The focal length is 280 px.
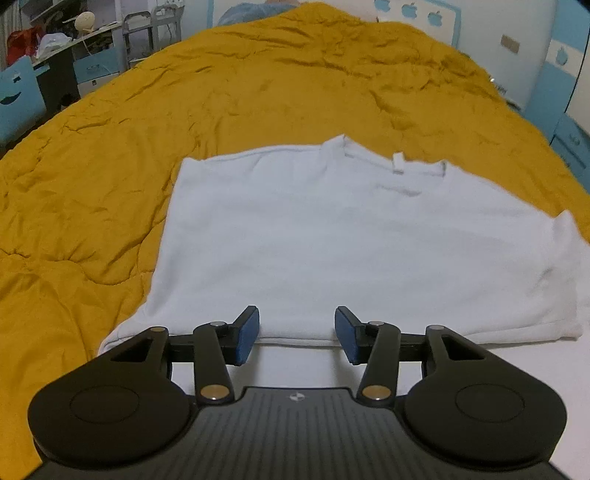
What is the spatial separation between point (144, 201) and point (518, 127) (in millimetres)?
992

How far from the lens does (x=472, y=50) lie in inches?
46.68

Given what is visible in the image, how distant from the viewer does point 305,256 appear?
23.0cm

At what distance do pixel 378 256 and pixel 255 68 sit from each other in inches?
27.90

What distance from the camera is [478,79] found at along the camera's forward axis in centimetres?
95.6

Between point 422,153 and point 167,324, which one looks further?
point 422,153

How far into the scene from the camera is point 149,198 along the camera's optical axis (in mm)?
268

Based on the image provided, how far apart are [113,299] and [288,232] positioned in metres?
0.167

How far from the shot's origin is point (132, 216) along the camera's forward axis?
24.9 cm

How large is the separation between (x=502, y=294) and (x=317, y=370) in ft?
0.637

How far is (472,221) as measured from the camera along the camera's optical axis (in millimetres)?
277

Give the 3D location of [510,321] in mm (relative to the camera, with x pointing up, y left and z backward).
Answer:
(-69, -196, -188)

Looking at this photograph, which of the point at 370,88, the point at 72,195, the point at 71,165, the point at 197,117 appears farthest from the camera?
the point at 370,88

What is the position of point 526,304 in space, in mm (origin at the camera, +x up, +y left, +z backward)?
(-58, -231, -200)

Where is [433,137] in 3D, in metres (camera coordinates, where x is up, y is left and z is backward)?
(0.192, -0.244, -0.417)

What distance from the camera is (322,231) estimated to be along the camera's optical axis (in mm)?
250

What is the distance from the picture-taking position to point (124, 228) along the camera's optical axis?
237mm

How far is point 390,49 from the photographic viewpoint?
90.3 centimetres

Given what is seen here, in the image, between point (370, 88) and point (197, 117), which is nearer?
point (197, 117)

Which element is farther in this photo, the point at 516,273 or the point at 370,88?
the point at 370,88

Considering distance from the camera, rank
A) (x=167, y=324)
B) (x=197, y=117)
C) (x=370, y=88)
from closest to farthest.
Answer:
(x=167, y=324)
(x=197, y=117)
(x=370, y=88)

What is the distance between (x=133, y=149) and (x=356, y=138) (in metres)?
0.330

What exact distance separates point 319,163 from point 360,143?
98 millimetres
